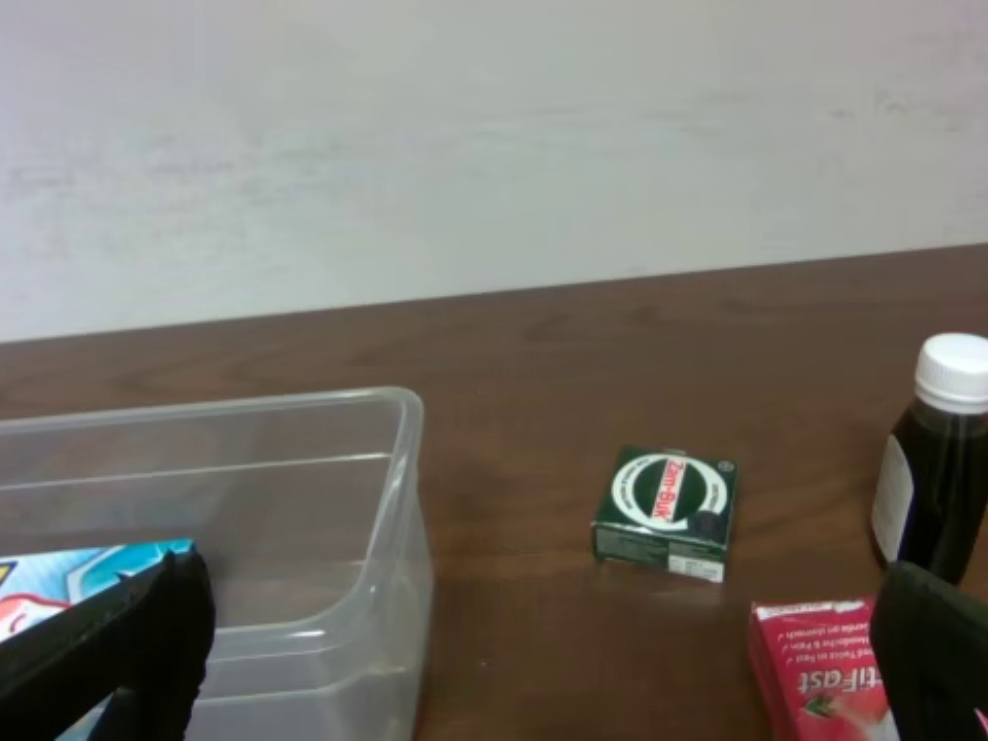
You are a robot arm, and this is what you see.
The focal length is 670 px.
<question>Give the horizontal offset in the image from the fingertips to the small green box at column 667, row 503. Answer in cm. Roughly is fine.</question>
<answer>right 6 cm</answer>
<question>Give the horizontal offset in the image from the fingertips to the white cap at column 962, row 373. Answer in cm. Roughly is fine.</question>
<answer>right 16 cm</answer>
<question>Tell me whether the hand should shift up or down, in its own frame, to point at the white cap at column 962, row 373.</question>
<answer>down</answer>
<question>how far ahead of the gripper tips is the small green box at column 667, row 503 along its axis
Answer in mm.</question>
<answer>approximately 194 mm</answer>
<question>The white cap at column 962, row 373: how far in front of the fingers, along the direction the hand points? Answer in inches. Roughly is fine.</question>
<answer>approximately 6 in</answer>
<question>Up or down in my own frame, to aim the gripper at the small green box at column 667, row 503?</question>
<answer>down</answer>
